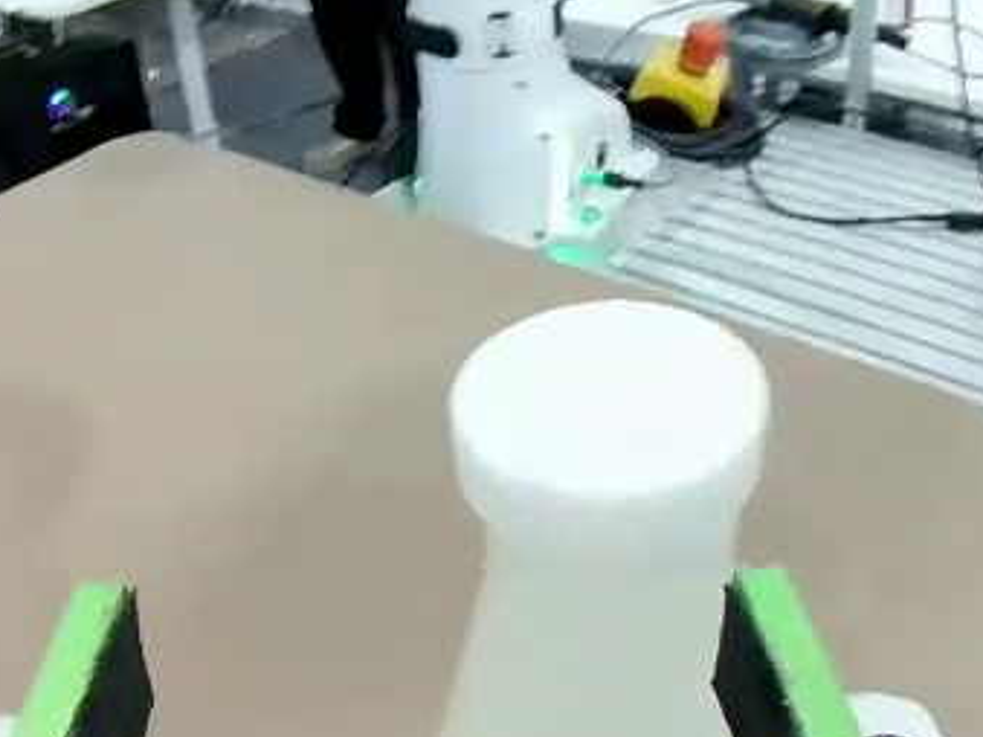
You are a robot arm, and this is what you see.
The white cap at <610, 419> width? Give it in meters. around 0.050 meters
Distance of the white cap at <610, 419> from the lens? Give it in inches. around 6.3 inches
